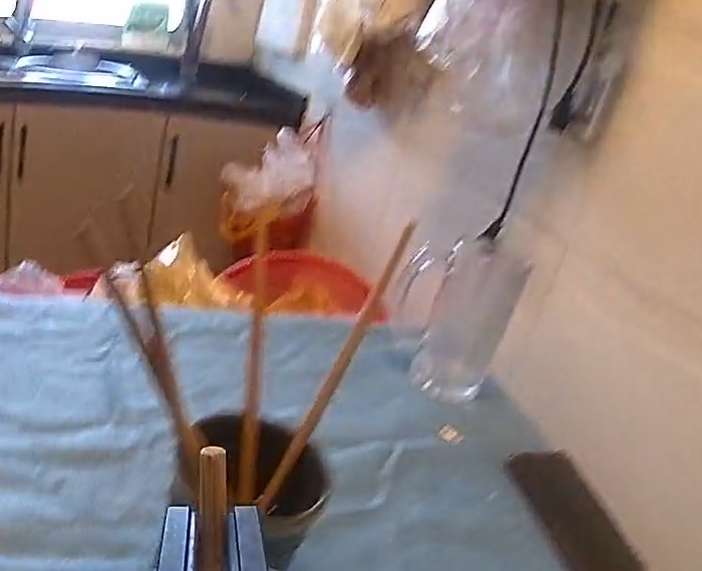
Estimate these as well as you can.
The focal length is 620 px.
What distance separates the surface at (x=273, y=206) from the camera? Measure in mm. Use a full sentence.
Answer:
Seen from the camera, the surface at (x=273, y=206) lies at a depth of 1348 mm.
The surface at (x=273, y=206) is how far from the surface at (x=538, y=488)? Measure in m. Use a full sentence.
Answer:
A straight line from the surface at (x=538, y=488) to the surface at (x=273, y=206) would be 0.966 m long.
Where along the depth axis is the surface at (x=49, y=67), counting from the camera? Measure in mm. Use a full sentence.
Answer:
The estimated depth of the surface at (x=49, y=67) from the camera is 1384 mm.
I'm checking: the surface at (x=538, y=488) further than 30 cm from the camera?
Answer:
Yes.
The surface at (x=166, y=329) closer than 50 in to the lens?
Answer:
Yes.
